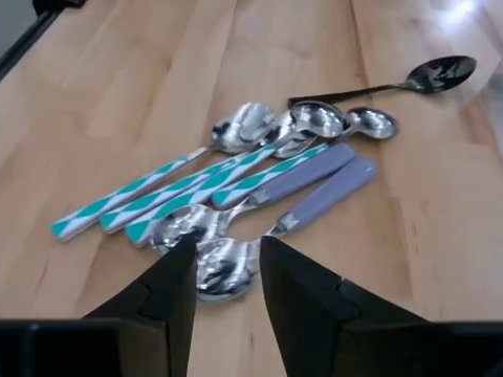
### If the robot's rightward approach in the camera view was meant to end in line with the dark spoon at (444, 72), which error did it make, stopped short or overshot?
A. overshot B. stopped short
B

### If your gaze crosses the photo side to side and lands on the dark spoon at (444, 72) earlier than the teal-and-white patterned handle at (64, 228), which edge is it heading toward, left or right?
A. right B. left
B

